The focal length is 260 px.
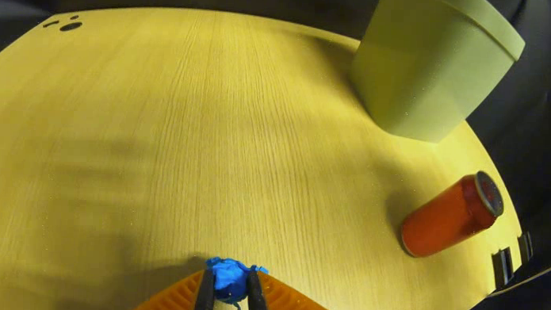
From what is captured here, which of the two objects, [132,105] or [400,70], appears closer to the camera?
[132,105]

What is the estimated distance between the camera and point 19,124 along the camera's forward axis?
18.6 cm

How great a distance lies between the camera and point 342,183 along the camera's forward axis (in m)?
0.275

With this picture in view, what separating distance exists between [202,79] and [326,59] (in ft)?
0.905

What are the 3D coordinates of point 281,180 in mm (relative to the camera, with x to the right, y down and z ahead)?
(7, 29, 252)

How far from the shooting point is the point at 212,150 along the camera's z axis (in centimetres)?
25.0

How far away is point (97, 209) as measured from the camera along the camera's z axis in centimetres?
17.2

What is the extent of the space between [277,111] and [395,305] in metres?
0.293

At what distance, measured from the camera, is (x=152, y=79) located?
0.973 ft

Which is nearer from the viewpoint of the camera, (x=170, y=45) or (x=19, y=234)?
(x=19, y=234)

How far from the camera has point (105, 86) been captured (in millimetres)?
266

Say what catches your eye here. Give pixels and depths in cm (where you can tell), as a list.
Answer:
- blue crumpled paper [227,276]: 13.0 cm
- wooden worktop [162,132]: 24.6 cm
- red pop can [451,216]

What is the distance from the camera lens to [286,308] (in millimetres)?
96

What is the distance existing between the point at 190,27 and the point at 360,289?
0.546m

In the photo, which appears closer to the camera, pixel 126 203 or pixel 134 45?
pixel 126 203

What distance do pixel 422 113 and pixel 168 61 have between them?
38.8 centimetres

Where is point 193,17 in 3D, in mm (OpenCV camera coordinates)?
(-165, -354, 469)

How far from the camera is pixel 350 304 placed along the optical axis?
186mm
